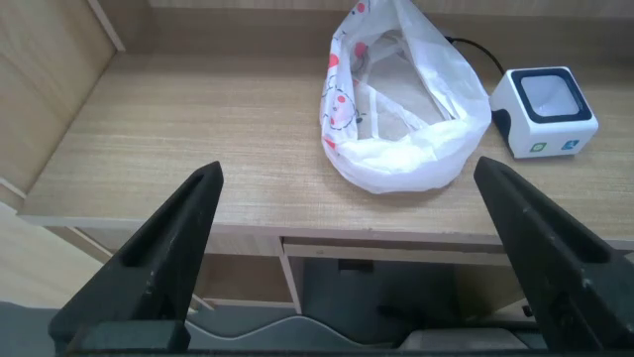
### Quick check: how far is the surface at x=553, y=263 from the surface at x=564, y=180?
about 44.0 centimetres

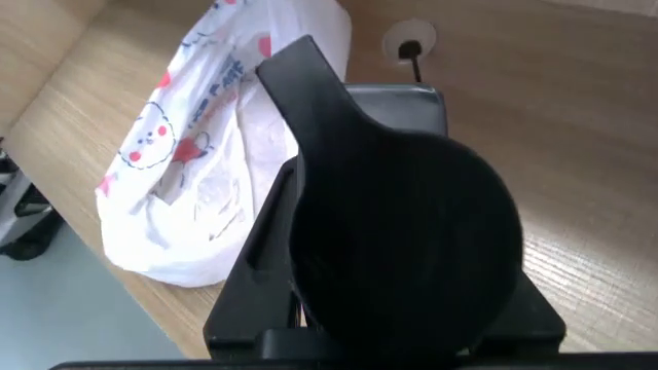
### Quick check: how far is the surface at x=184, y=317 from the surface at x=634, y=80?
about 45.0 centimetres

